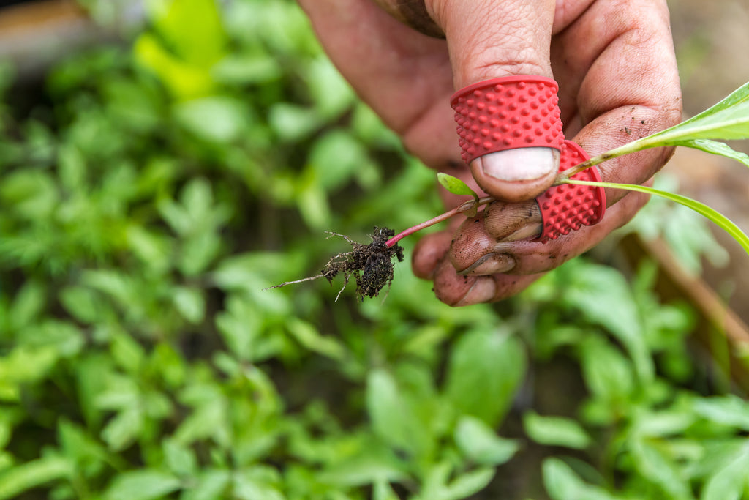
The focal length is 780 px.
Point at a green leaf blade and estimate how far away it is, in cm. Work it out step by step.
Pixel: (555, 431)
Opposite edges: (523, 421), (591, 441)
Span in pixels = sqrt((591 - 523)^2 + (441 - 421)^2) = 71 px
Actual span: about 2.1 cm
Distance = focal length * actual span / span in pixels = 780 * 2.1 / 71 = 23.1 cm
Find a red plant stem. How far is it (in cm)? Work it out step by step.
Pixel: (440, 218)
Opposite edges: (385, 243), (491, 196)
Span in pixels = sqrt((491 - 385)^2 + (243 - 196)^2) = 116 px
Actual span: about 2.7 cm
Distance = focal length * actual span / span in pixels = 780 * 2.7 / 116 = 18.2 cm
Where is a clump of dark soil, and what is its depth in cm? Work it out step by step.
Pixel: (363, 264)
Opposite edges: (271, 287), (402, 250)
Span in pixels = sqrt((402 - 271)^2 + (287 - 250)^2) = 136 px
Actual span: about 3.3 cm
Distance = focal length * actual span / span in pixels = 780 * 3.3 / 136 = 18.9 cm
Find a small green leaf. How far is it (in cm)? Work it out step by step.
Pixel: (485, 374)
Opposite edges: (472, 415), (497, 331)
Span in pixels = sqrt((497 - 472)^2 + (415 - 331)^2) = 88 px
Actual span: about 2.9 cm
Distance = focal length * actual span / span in pixels = 780 * 2.9 / 88 = 25.7 cm
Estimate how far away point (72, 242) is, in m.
0.273
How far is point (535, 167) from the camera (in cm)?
16.5
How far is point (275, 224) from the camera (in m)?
0.331
